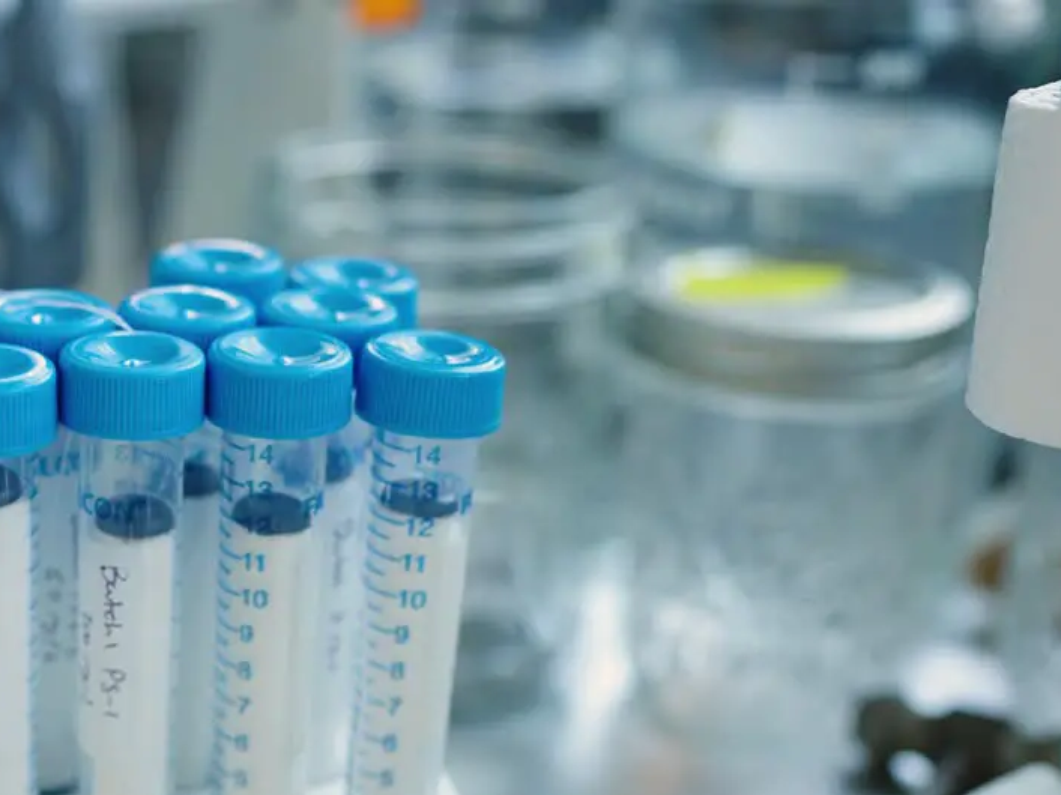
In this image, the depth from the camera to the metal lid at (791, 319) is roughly 56 centimetres.
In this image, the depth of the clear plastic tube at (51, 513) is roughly 47 centimetres.
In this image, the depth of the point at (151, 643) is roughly 46 centimetres.
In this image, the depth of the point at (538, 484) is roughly 63 centimetres.
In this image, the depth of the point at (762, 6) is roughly 72 centimetres.
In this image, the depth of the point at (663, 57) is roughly 74 centimetres.
